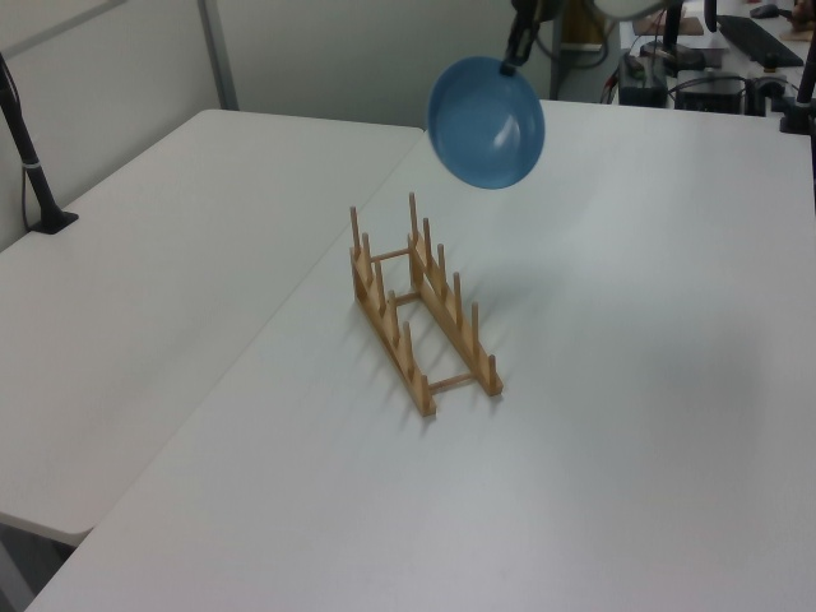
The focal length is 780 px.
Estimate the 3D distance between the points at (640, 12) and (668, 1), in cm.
3.1
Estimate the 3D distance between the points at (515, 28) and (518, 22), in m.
0.01
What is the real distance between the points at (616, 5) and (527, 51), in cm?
20.7
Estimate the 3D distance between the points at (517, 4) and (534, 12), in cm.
2.8
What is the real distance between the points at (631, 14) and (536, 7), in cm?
17.7
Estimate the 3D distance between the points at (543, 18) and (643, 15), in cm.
18.1
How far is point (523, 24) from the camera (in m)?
1.06
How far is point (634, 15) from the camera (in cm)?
89.5
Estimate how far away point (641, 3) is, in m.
0.87
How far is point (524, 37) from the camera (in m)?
1.07
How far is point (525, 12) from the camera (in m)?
1.04
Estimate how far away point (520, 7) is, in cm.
104.5
